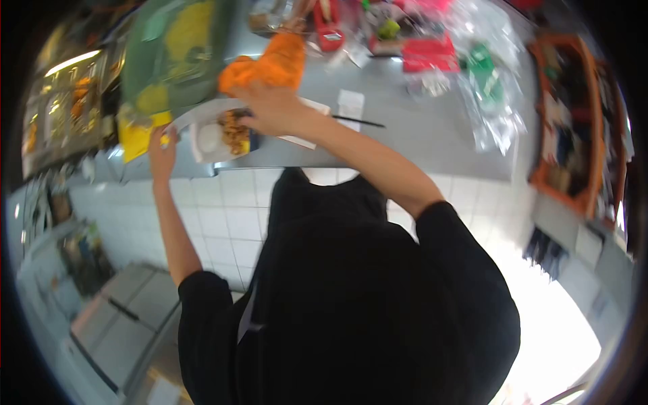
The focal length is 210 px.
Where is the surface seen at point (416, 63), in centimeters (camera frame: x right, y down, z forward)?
(24.1, -37.0, 39.8)

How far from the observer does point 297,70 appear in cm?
44.0

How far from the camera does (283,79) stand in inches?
16.99

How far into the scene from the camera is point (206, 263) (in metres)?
1.719

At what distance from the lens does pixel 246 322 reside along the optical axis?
8.59 inches

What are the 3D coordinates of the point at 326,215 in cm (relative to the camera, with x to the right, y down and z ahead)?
(0.9, 2.0, 53.1)

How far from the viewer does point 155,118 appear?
48.5 cm

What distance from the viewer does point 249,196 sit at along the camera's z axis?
1.514m

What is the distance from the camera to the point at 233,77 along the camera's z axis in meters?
0.399

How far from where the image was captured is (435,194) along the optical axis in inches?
12.09

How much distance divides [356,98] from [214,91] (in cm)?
37.1

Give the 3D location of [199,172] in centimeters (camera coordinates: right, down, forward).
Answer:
(-106.4, -29.9, 153.4)

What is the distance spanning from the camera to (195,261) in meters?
0.375
